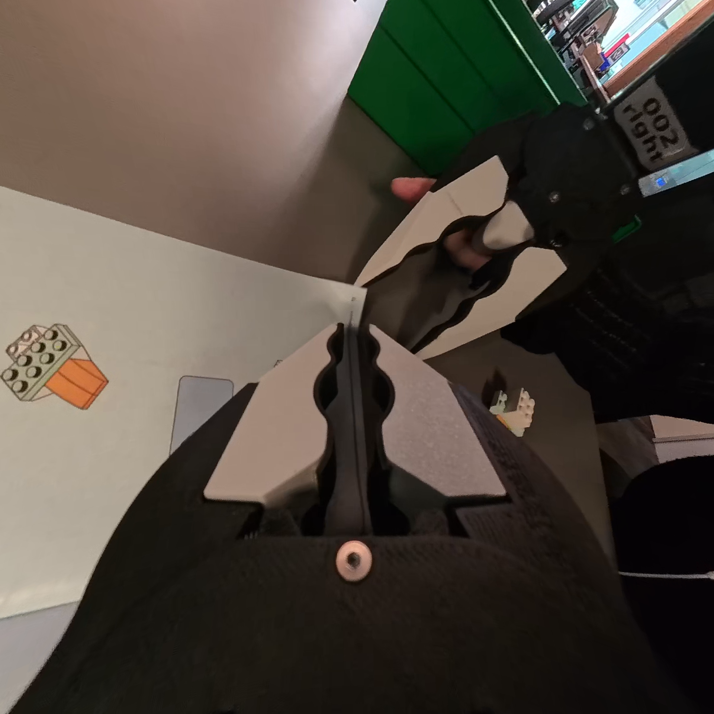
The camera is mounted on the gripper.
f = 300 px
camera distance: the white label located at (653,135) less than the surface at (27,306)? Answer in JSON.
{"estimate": false}
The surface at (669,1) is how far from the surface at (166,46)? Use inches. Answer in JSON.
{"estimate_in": 270.3}
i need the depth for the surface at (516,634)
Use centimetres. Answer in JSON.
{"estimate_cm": 4.3}
